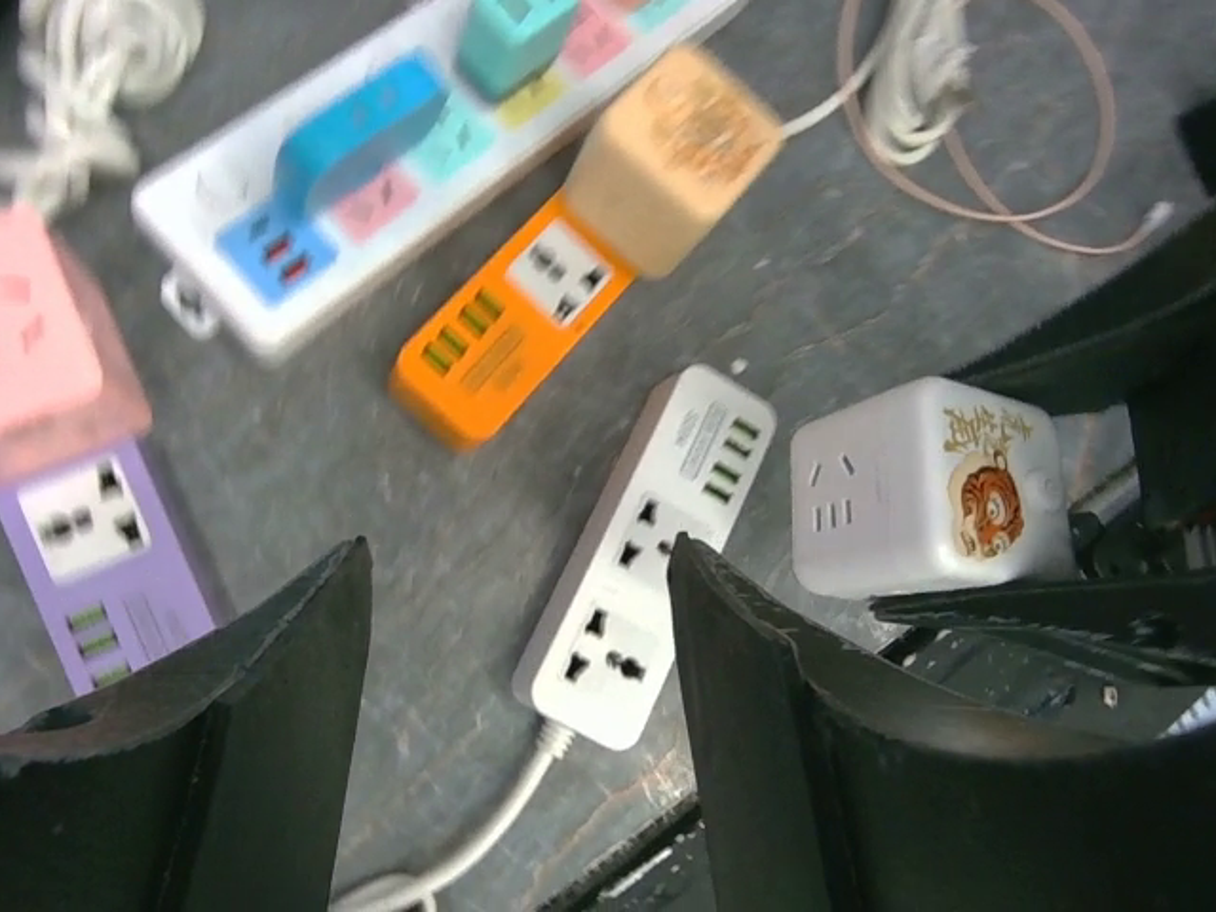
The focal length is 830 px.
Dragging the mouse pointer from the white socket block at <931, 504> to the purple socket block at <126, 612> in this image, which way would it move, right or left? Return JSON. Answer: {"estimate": "left"}
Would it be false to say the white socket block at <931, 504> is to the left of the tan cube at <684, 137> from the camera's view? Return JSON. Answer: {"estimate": "yes"}
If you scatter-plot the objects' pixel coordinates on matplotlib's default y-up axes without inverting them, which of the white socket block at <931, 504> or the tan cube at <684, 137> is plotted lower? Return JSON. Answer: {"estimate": "the tan cube"}
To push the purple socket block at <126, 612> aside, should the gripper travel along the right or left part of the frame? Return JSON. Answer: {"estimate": "left"}
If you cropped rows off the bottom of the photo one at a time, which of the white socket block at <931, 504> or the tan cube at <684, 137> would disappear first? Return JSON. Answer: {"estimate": "the white socket block"}
